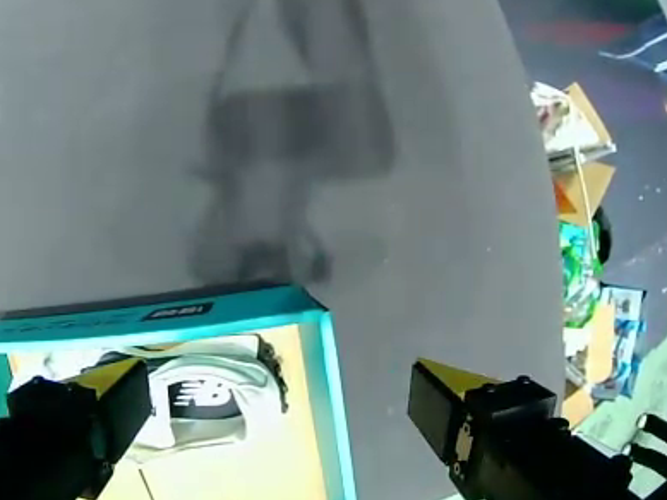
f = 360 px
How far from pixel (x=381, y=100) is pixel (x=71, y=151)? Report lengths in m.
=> 0.351
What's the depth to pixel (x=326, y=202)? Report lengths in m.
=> 0.370
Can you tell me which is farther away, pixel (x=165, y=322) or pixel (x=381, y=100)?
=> pixel (x=381, y=100)
